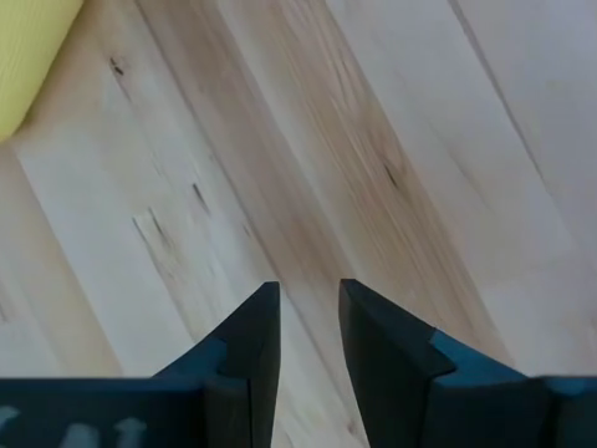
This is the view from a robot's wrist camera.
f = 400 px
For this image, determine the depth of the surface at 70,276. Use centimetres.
20.4 cm
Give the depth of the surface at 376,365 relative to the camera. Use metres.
0.079 m
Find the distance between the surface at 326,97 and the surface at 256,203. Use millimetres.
58 mm
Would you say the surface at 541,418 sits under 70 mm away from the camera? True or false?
True
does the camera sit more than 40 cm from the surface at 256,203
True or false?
False
